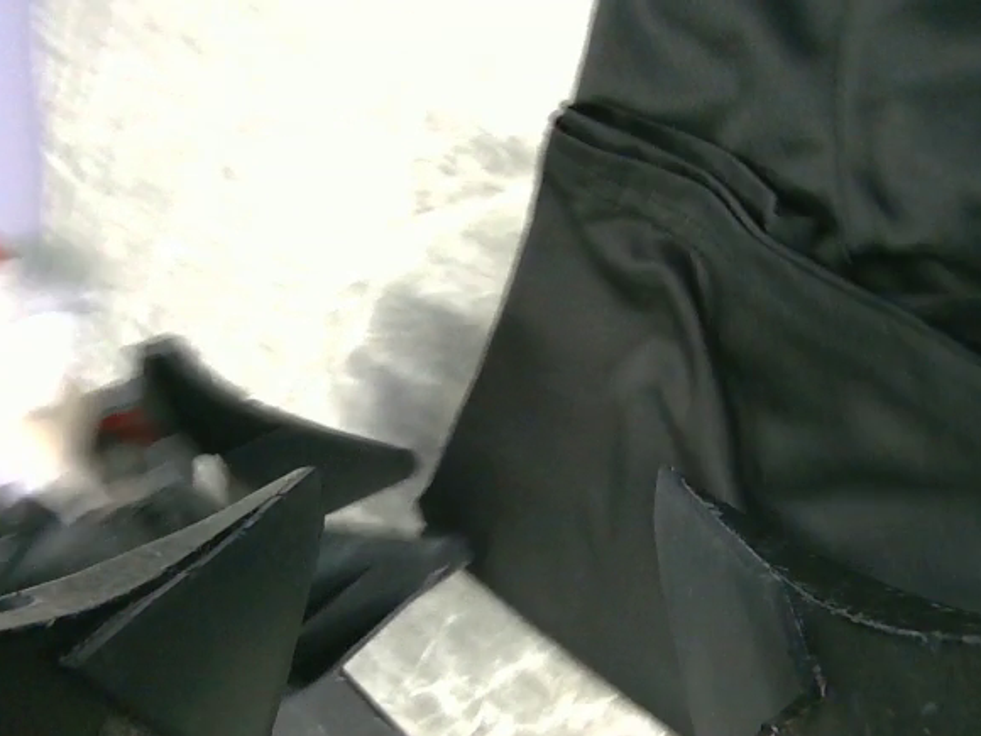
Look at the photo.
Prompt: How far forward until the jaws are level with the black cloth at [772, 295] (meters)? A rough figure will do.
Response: 0.07

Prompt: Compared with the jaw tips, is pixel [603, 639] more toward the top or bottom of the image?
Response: bottom

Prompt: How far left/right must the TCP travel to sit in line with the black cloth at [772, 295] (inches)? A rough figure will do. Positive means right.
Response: +3

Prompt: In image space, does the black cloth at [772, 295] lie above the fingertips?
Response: yes

